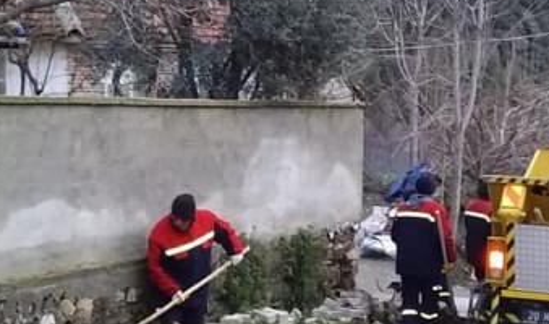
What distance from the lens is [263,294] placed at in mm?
12267

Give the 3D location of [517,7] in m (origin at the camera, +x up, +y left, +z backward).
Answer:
(4.31, -6.74, -33.94)

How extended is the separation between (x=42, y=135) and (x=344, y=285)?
546 centimetres

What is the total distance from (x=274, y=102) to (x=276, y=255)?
1587 millimetres

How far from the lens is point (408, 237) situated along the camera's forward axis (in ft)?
40.3

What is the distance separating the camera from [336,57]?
13.7 metres

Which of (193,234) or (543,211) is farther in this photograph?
(543,211)

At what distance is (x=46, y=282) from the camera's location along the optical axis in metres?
9.62

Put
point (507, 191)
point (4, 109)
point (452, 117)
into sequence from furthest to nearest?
point (452, 117) > point (507, 191) > point (4, 109)

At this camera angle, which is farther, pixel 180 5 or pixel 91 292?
pixel 180 5

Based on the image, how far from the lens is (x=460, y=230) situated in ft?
81.5

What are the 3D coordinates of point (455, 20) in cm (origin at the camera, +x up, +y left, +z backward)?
(276, -353, -2388)

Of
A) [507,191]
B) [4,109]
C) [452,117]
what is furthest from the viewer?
[452,117]

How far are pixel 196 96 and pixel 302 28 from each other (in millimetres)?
1488

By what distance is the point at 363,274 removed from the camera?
19804mm

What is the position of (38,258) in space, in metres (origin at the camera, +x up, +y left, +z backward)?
(-0.74, 1.80, -9.58)

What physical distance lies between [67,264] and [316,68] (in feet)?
15.4

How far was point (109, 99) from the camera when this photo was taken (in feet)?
34.0

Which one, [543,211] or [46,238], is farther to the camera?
[543,211]

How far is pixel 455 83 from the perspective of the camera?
77.1 feet

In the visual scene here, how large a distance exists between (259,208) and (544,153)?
3836 mm

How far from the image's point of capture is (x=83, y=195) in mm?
10074

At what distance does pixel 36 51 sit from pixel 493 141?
11230mm
